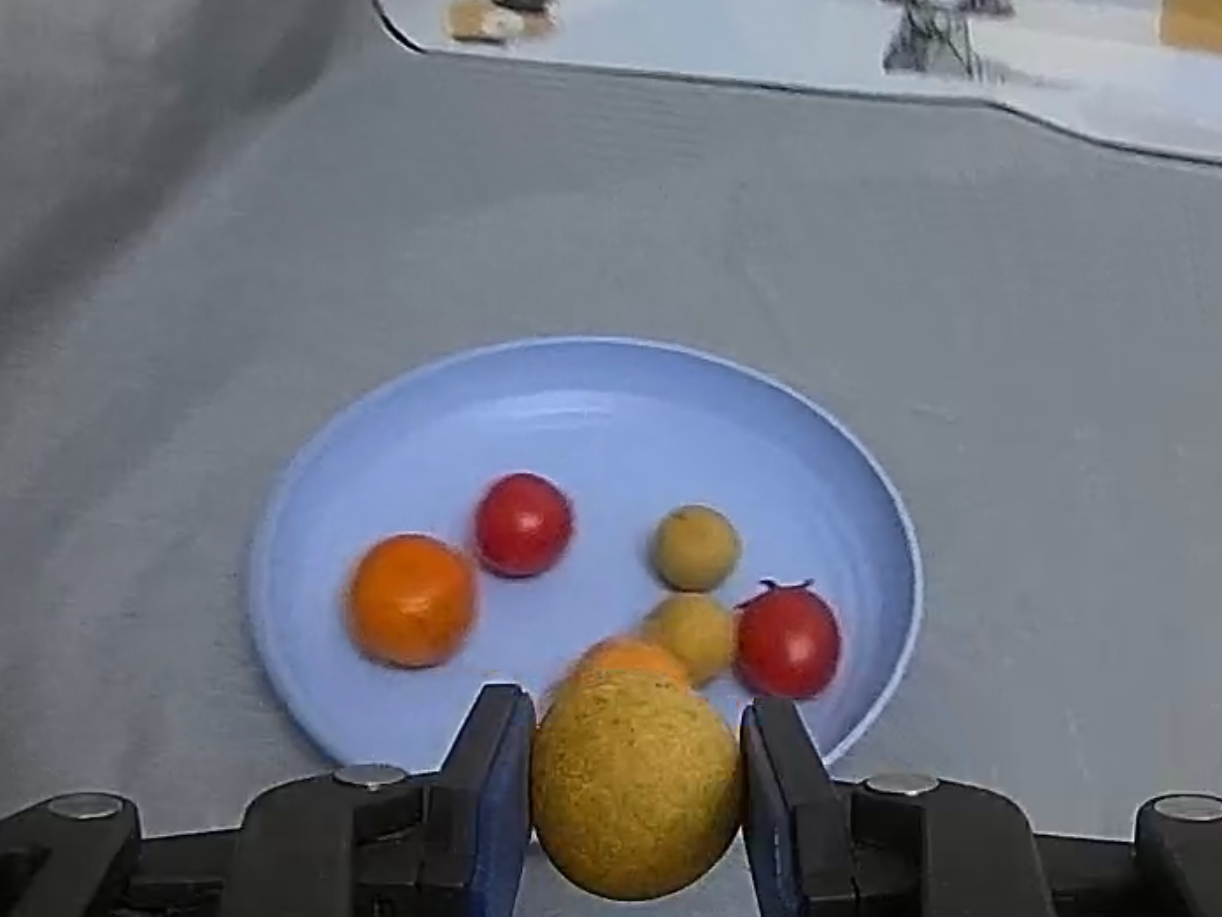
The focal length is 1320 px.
### Looking at the gripper camera image, is the orange at (412, 588) wider than 17mm? (Y/N)
Y

### i want the red tomato at (521, 516) where the orange at (412, 588) is. how far left/right, up/down and forward/back in camera terms? Give it in mm.
Left 28mm / down 18mm / back 29mm

